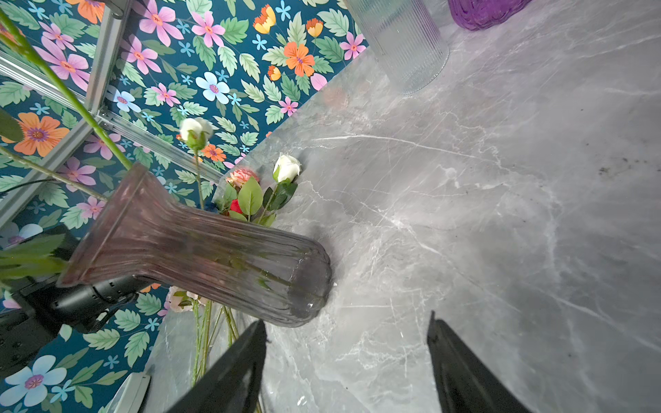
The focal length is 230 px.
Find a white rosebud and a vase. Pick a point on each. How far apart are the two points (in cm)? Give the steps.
White rosebud: at (287, 165), depth ≈ 44.1 cm
Vase: at (258, 268), depth ≈ 23.4 cm
Gap in the image plane ≈ 12.8 cm
Depth gap = 44.1 - 23.4 = 20.7 cm
Total distance = sqrt(gap in the image plane^2 + depth gap^2) = sqrt(12.8^2 + 20.7^2) = 24.3 cm
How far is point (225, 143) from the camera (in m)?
0.812
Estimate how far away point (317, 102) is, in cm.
56.9
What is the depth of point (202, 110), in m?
0.710
